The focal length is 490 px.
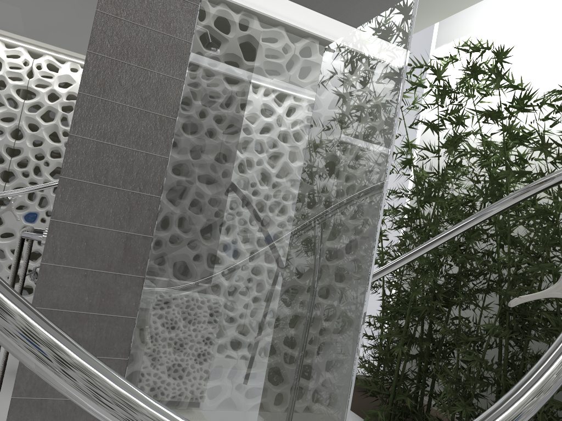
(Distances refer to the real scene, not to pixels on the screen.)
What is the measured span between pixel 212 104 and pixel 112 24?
0.40 meters

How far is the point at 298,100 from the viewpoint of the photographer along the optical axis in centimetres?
182

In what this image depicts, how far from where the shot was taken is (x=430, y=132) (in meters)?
6.30

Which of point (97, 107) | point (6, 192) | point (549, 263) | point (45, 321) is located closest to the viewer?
point (45, 321)

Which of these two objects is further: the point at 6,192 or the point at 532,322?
the point at 6,192

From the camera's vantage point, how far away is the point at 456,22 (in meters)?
6.25

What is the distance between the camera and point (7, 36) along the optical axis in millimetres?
5451

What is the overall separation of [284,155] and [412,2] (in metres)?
0.89

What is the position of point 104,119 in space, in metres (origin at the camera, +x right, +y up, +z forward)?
(-0.55, 0.29, 1.53)

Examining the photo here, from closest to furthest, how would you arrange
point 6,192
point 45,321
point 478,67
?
1. point 45,321
2. point 478,67
3. point 6,192

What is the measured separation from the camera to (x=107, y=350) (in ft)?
5.05

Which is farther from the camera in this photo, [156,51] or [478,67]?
[478,67]

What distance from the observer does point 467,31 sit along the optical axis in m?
6.04

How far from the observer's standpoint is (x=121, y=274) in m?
1.55

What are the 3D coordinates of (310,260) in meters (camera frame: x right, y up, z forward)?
(0.11, -0.19, 1.84)

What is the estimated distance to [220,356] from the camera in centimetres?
170

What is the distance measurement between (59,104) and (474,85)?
467 centimetres

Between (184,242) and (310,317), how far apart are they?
564mm

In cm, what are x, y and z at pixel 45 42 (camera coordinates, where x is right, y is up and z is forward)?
(-256, 183, 530)

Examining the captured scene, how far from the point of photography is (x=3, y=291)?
2.03 feet

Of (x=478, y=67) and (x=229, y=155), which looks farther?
(x=478, y=67)

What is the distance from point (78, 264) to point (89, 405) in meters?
0.96

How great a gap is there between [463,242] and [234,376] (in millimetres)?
3355
